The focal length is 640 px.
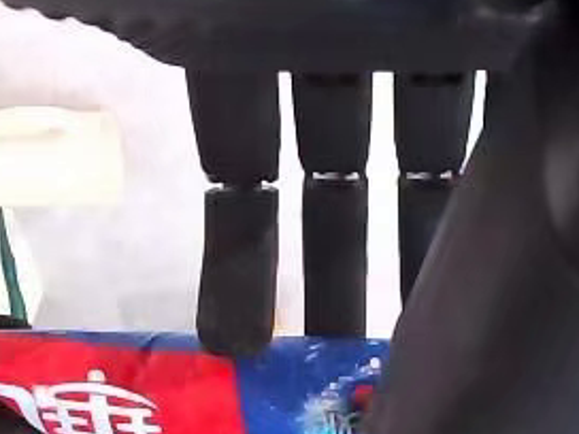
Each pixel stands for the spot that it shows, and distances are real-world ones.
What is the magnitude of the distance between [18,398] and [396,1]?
0.354 feet

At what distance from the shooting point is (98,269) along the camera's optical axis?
0.723m

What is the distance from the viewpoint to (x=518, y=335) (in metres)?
0.058

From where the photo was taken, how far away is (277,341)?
0.131 metres

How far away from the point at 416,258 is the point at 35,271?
635 mm

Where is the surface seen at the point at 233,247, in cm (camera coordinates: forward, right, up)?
(12.6, -1.0, -0.6)

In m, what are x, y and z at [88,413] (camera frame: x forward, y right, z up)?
(0.129, -0.037, -0.037)

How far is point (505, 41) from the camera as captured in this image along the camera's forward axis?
6.5 cm

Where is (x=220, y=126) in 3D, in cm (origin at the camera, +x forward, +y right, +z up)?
(12.2, -1.2, 1.6)

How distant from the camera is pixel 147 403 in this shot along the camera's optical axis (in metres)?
0.127

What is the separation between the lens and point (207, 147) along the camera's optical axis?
126mm

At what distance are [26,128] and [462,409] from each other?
55.0cm

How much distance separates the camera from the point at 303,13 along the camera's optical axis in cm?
6.2

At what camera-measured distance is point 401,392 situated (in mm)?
75

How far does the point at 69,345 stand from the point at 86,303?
25.34 inches

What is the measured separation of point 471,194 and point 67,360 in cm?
9.5

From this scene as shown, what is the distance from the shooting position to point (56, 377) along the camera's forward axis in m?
0.129
